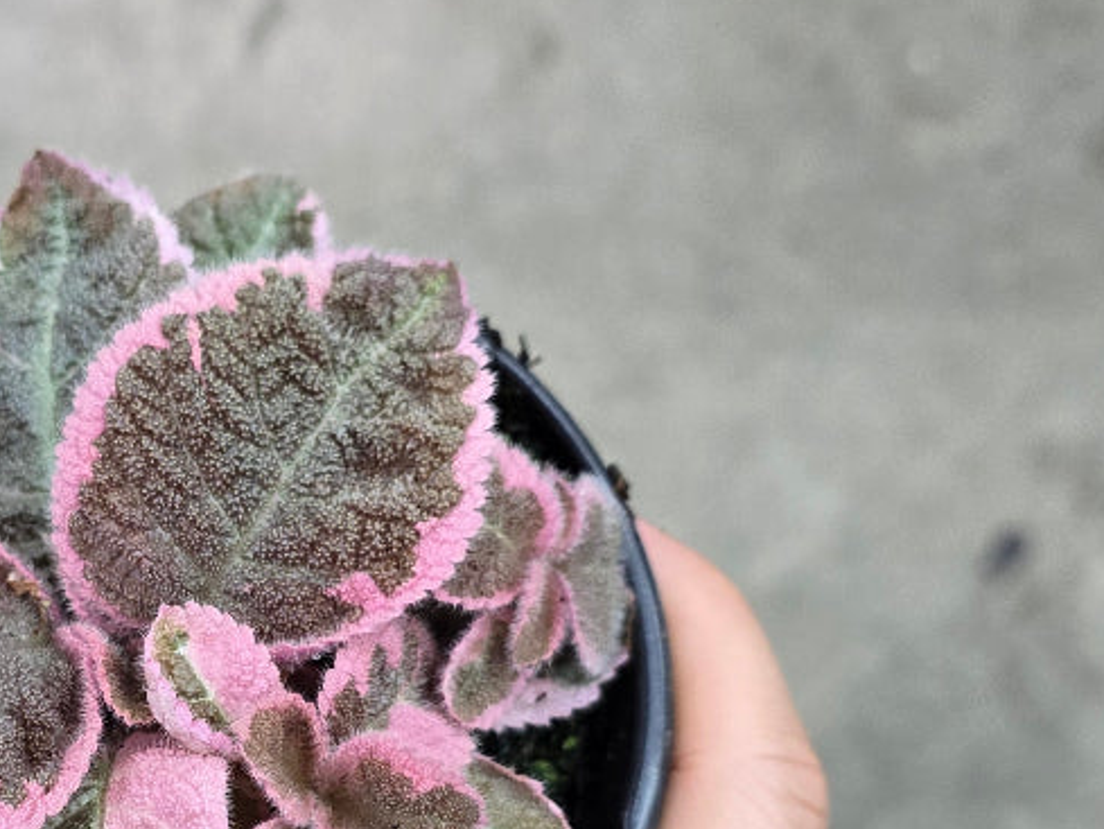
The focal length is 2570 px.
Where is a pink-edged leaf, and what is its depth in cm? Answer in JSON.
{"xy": [281, 452], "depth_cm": 25.1}
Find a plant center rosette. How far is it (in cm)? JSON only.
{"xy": [116, 719], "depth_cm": 26.1}
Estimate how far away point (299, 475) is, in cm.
25.1
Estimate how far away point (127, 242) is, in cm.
26.5
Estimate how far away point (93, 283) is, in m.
0.266
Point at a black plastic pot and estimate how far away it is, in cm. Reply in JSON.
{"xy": [594, 787], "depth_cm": 30.8}
